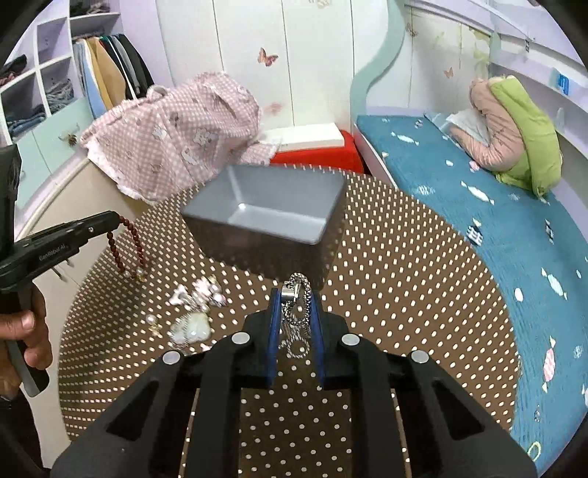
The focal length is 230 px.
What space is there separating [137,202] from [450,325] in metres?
1.187

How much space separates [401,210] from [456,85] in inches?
63.63

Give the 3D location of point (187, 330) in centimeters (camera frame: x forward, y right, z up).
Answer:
(17.7, -9.6, -8.1)

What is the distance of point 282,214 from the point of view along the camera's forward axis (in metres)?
0.278

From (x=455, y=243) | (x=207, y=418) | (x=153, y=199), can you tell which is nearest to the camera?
(x=207, y=418)

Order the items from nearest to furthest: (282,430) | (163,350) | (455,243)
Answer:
(282,430)
(163,350)
(455,243)

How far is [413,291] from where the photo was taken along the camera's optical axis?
0.618 feet

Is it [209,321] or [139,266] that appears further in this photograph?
[139,266]

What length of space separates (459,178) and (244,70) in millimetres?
1291

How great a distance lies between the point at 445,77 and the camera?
96.8 cm

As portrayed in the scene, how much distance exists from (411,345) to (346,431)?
0.087 m

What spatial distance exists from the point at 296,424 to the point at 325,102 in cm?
150.3

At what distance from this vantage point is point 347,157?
1.156 metres

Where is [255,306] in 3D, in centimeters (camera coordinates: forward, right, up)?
(20.0, -3.5, -6.1)

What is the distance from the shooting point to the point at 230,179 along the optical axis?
0.858 ft

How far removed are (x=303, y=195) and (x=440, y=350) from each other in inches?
8.24

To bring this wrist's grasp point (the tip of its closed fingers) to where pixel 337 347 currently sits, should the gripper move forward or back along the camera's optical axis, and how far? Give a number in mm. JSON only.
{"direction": "back", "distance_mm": 60}

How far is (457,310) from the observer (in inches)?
6.49

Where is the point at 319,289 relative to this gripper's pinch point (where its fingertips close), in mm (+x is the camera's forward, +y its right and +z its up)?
(72, 22, -8)

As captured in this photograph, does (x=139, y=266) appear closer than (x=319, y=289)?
No

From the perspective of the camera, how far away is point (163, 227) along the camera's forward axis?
0.295m

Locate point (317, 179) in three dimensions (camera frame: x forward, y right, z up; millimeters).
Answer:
(223, 24, 61)

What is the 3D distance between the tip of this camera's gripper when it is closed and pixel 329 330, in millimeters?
53

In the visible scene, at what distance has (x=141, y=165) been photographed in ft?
2.308

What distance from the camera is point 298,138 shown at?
1190mm

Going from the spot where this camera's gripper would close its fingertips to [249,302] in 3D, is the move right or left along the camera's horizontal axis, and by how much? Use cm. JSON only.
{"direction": "left", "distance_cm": 4.2}

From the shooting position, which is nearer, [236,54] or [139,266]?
[139,266]
